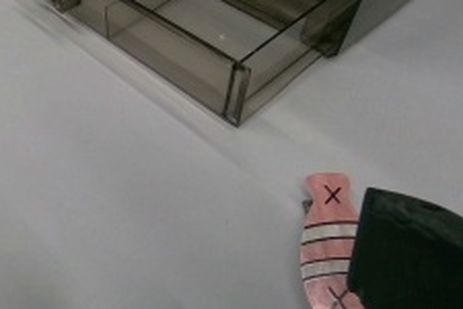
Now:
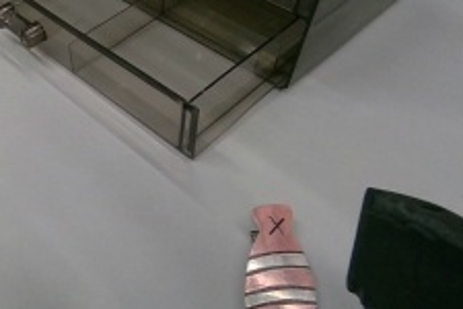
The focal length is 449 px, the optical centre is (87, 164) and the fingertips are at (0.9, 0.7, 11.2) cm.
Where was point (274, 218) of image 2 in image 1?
[329, 187]
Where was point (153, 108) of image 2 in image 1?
[194, 75]
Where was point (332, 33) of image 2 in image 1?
out of view
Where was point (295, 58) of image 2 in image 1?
[347, 23]
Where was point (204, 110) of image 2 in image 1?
[255, 72]
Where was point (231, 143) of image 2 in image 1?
[278, 111]
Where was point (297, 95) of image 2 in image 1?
[346, 64]
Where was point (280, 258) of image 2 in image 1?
[338, 229]
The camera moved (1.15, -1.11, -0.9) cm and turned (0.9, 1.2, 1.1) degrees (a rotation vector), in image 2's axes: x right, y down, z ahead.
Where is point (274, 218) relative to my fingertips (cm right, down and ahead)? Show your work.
Same point in image 1: (329, 187)
Lens distortion: small
Without the rotation = (329, 187) rotated by (-0.9, -1.2, -1.1) degrees = (318, 189)
Disparity in x = 318 - 274 = 44 px
Pixels from centre = 318 - 87 = 231 px
Depth = (focal length × move right - pixels from centre × move ahead) / disparity = (449 × 1.15 - 231 × (-0.9)) / 44 = (516.35 - (-207.9)) / 44 = 724.25 / 44 = 16.5 cm
Right of the camera = (x - centre x) × depth / focal length = (274 - 87) × 16.5 / 449 = 6.9 cm
Down from the camera = (y - centre y) × depth / focal length = (218 - 164) × 16.5 / 449 = 2.0 cm
Offset = (right, down, depth) - fingertips = (6.9, 2.0, 16.5) - (0.9, 0.7, 11.2) = (6.0, 1.3, 5.3) cm
Between the fingers? no
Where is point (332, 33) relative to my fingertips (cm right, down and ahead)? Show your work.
Same point in image 1: out of view, so can't triangulate
Depth by eye ≈ 20.9 cm
Right of the camera = (x - centre x) × depth / focal length = (332 - 87) × 20.9 / 449 = 11.4 cm
Down from the camera = (y - centre y) × depth / focal length = (33 - 164) × 20.9 / 449 = -6.1 cm
Offset = (right, down, depth) - fingertips = (11.4, -6.1, 20.9) - (0.9, 0.7, 11.2) = (10.5, -6.8, 9.7) cm
Between the fingers? no
